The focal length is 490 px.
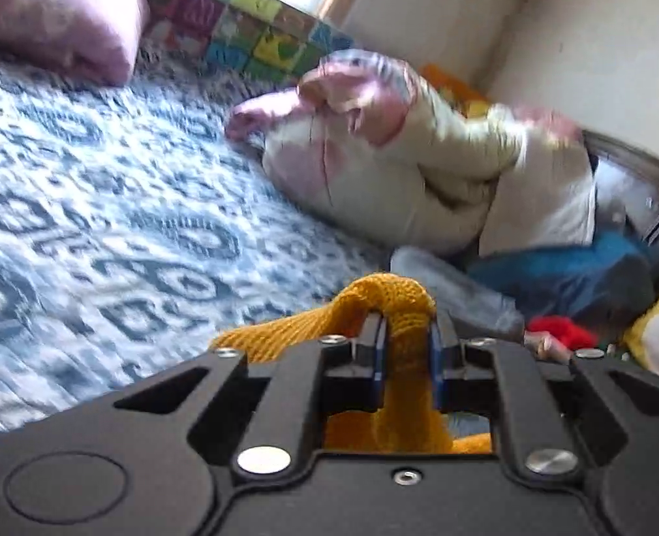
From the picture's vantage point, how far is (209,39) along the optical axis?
5.558ft

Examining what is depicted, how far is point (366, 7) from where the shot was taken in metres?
1.765

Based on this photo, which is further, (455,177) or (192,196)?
(455,177)

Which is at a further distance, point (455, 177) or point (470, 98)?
point (470, 98)

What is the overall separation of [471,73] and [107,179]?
1.772 metres

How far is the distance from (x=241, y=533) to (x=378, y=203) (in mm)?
1068

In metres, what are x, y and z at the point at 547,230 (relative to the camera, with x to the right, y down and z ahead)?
(0.529, -0.085, 1.101)

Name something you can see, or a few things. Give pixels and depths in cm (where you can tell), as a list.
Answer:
- purple pillow (41,8): 98.5 cm
- mustard yellow knitted sweater (390,308)
- blue patterned bedspread (47,230): 63.9 cm

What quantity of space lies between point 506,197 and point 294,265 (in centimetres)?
57.8

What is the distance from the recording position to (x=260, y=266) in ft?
2.831

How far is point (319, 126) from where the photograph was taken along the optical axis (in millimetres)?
1135

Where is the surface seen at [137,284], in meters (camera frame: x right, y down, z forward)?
(-0.274, 0.029, 0.654)

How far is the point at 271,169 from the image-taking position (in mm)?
1238

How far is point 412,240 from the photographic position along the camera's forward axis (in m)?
1.136

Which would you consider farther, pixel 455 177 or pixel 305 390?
pixel 455 177

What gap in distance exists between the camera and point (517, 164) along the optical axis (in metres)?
1.141

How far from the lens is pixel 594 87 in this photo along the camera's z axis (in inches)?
58.86

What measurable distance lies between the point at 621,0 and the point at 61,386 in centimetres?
202.6
